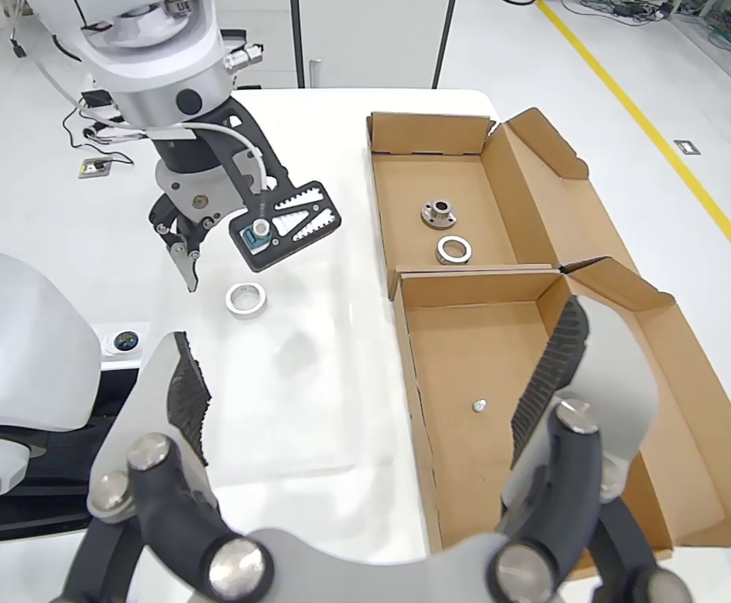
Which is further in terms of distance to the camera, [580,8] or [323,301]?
[580,8]

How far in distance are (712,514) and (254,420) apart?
0.563m

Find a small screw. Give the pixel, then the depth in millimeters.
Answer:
(479,405), 426 millimeters

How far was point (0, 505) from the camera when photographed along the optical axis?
61.3 cm

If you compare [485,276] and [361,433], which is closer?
[361,433]

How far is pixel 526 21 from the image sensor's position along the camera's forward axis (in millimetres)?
2738

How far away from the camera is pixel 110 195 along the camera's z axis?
158.7 centimetres

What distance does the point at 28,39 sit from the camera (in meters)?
2.262

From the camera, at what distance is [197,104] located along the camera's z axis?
0.243 meters

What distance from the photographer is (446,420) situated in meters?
0.427

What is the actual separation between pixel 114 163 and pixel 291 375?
1726 millimetres

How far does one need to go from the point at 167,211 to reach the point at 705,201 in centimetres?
238.9

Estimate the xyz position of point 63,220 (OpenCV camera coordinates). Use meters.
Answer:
(-1.170, -0.314, 1.508)

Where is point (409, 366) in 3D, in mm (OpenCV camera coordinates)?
(44, 70, 409)

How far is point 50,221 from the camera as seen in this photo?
4.925 feet

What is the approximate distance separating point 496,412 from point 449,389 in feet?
0.201

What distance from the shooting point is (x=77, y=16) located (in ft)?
0.634

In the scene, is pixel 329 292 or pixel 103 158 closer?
pixel 329 292
